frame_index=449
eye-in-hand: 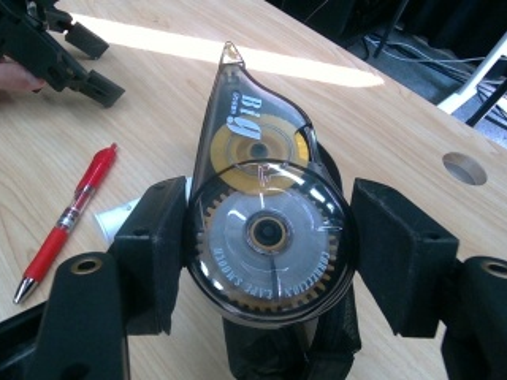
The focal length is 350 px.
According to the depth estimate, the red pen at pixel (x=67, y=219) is 24.2 centimeters from the camera.
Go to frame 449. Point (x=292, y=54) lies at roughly 47.4 centimeters from the camera.
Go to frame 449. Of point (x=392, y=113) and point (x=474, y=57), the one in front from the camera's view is point (x=392, y=113).
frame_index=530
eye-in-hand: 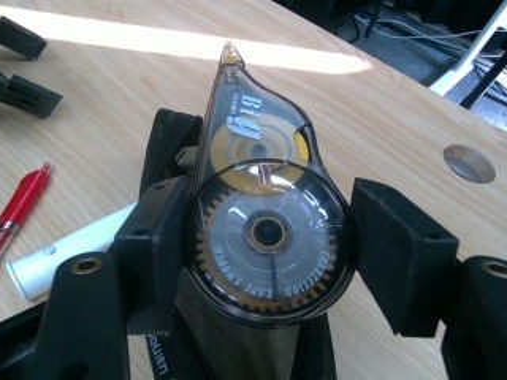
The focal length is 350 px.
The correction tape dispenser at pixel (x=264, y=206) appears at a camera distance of 9.2 centimeters.
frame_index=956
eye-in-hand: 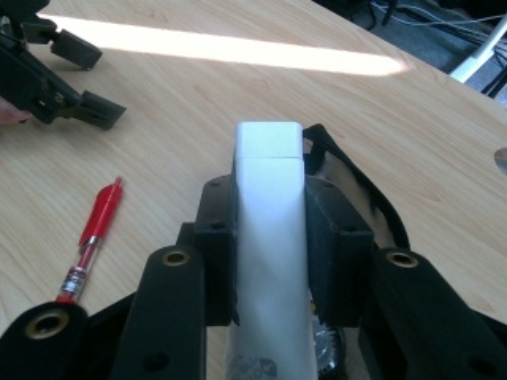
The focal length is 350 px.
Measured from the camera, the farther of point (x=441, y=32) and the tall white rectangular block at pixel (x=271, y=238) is point (x=441, y=32).
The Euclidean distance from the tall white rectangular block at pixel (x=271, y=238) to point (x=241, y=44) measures 34.9 centimeters.
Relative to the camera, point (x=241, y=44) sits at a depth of 39.4 centimeters.
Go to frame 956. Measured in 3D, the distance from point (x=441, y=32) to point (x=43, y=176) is 201.1 centimeters.
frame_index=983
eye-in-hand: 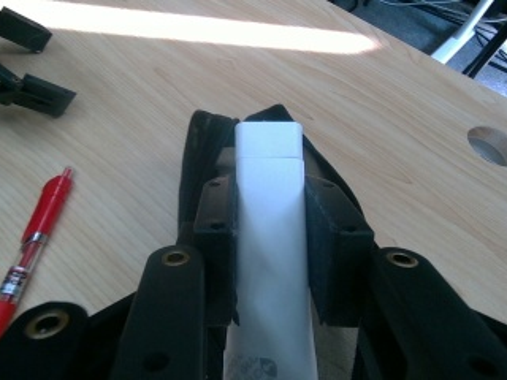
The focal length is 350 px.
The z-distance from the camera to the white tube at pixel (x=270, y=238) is 9.5 centimeters.
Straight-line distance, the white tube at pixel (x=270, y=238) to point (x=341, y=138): 23.1 centimeters.
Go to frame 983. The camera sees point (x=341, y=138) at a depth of 30.7 centimeters.
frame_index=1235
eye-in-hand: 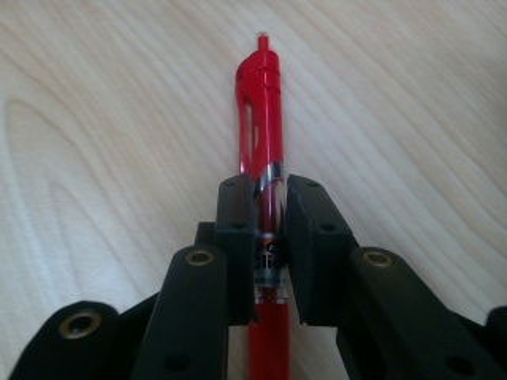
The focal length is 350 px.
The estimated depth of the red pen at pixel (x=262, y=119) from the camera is 9.8 centimeters.
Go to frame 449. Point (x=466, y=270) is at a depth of 6.9 centimeters.
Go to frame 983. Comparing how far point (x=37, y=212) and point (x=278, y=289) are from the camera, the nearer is point (x=278, y=289).
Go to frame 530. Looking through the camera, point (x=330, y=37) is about 44.2 centimeters away.
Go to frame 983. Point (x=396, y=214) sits 27.2 centimeters from the camera.
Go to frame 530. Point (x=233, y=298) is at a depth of 8.8 centimeters.
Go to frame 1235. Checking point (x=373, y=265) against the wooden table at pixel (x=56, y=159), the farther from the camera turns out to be the wooden table at pixel (x=56, y=159).
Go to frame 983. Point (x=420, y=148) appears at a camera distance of 31.7 centimeters.
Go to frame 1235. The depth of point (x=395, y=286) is 6.5 centimeters.
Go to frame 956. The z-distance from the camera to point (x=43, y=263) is 21.8 centimeters.
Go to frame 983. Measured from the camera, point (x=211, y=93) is 31.1 centimeters away.
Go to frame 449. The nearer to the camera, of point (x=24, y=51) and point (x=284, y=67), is point (x=24, y=51).
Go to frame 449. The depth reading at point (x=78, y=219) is 25.6 centimeters.
